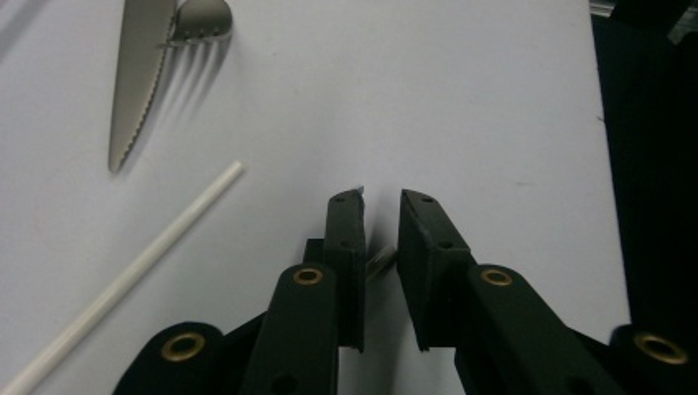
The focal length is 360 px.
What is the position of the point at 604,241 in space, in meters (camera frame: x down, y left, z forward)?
(0.014, -0.084, 0.117)

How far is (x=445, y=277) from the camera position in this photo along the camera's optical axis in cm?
7.3

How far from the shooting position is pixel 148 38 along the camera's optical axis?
145 mm

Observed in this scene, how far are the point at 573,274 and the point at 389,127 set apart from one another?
78 millimetres

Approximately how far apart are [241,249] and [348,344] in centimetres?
5.4

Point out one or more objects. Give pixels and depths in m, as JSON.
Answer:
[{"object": "white chopstick", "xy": [130, 278], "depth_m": 0.110}, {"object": "knife", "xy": [135, 78], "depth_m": 0.137}]

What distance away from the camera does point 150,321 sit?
105 mm

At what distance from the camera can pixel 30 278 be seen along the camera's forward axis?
110mm

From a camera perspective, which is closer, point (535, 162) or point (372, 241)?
point (372, 241)

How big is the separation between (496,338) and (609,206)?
0.095 meters

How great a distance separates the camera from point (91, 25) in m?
0.152

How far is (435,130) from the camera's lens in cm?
13.3

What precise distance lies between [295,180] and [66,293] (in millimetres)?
78

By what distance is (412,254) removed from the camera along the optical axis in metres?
0.084

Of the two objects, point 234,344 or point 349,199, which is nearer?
point 234,344

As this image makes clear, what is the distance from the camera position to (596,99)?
140 millimetres

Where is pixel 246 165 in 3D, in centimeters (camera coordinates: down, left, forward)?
(-1.1, 3.6, 12.6)

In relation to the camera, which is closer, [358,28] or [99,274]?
[99,274]
